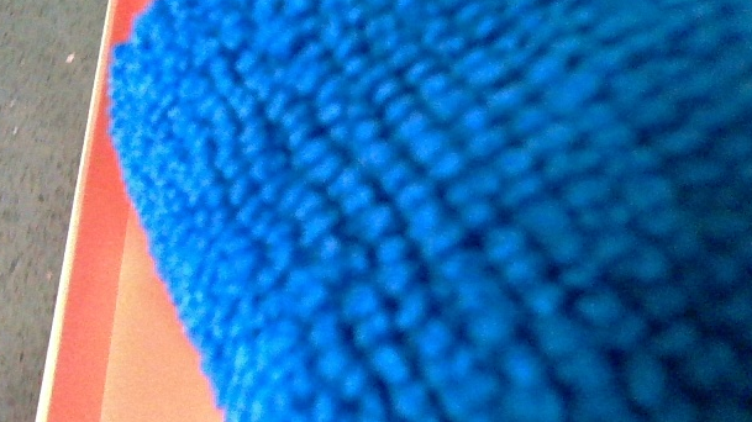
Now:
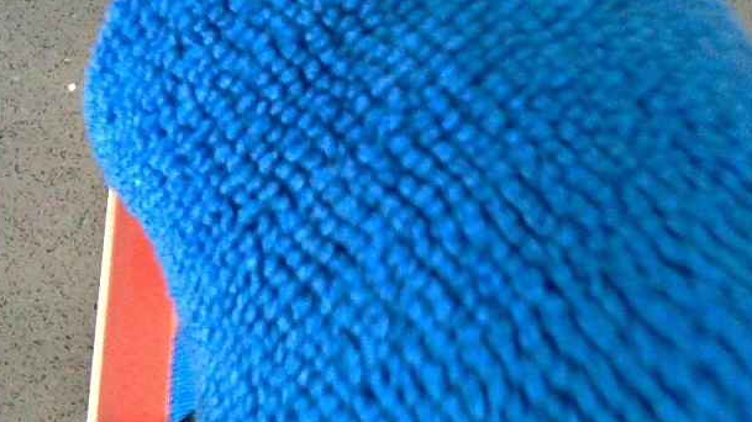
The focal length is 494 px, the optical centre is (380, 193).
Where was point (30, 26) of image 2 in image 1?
out of view
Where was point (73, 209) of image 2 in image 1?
[10, 252]
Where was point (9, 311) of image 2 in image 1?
out of view
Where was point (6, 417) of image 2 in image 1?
out of view
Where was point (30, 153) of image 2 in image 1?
out of view
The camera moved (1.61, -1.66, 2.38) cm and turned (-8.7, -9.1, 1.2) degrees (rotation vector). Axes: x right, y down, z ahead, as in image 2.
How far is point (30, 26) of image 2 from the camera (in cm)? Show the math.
Match in image 1: out of view, so can't triangulate
Estimated depth ≈ 29.5 cm
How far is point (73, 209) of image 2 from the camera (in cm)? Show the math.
Match in image 1: (10, 252)
Lens distortion: small
Without the rotation = (10, 252) rotated by (8.7, 9.1, -1.2) degrees = (123, 181)
Parallax in x = 123 - 73 = 50 px
Pixels from centre = 123 - 380 = -257 px
Depth = (focal length × move right - pixels from centre × move ahead) / parallax = (494 × 1.61 - (-257) × 2.38) / 50 = (795.34 - (-611.66)) / 50 = 1407 / 50 = 28.1 cm
